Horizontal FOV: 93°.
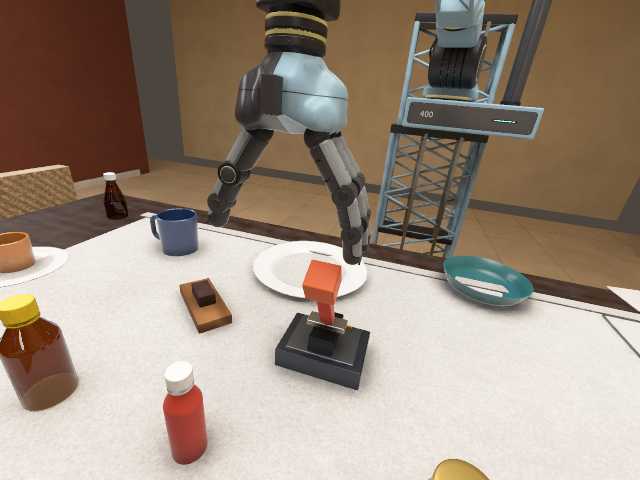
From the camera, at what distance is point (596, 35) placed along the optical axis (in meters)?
3.451

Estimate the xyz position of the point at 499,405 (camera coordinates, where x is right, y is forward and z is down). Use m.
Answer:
(0.243, 0.409, 0.224)

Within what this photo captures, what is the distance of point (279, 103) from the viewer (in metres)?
0.265

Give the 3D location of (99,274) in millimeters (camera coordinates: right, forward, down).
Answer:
(-443, 608, 69)

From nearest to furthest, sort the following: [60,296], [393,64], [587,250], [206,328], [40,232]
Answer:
[206,328]
[60,296]
[40,232]
[587,250]
[393,64]

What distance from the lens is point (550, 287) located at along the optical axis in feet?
2.401

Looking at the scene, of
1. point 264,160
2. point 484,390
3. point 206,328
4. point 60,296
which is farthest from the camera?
point 264,160

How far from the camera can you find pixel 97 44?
3.294 metres

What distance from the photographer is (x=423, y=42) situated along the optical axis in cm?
393.4

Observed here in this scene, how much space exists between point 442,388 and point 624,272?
328.3 cm

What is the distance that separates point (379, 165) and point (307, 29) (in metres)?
4.603

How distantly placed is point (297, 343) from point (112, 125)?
14.152ft

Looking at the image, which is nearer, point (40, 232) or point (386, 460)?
point (386, 460)

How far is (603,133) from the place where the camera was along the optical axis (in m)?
3.760

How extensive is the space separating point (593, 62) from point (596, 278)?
2793 mm

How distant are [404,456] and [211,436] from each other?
218 mm

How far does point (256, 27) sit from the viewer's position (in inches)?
174.61

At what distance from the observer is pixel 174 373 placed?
0.914 ft

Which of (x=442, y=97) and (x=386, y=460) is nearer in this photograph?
(x=386, y=460)

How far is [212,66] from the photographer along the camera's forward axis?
4834 millimetres

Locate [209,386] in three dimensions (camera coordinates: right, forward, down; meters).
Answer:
(-0.145, 0.398, 0.193)

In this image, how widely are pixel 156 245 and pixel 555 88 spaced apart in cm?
483.4

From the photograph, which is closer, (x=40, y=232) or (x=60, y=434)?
(x=60, y=434)
